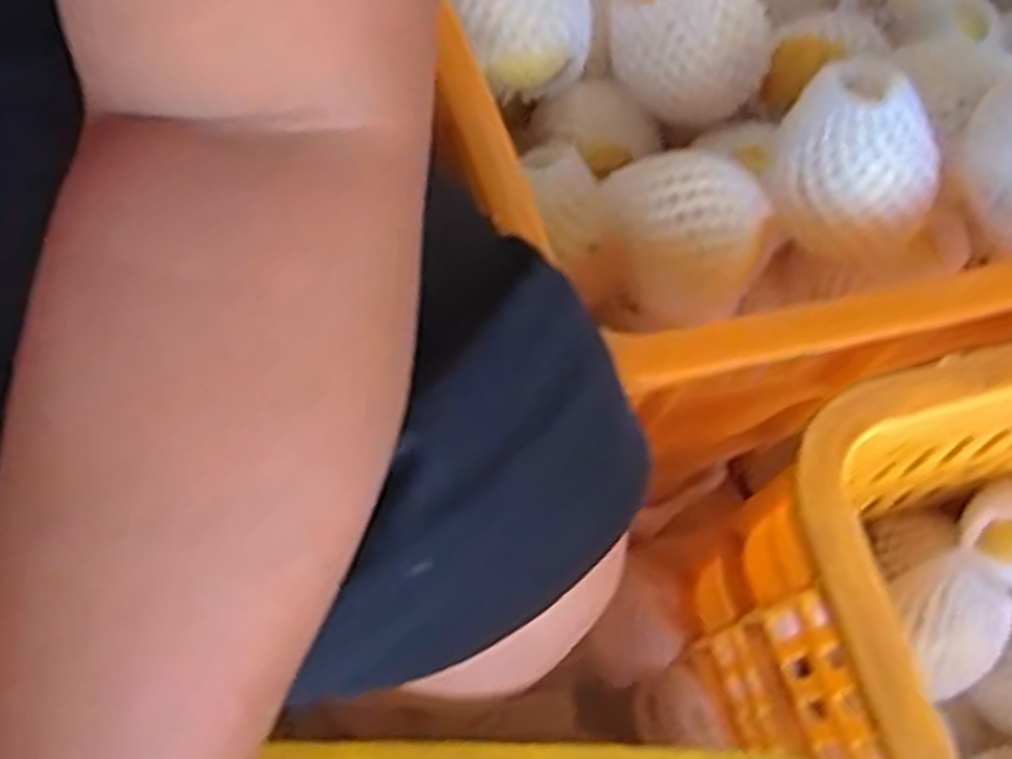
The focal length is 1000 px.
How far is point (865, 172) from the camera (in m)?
0.349
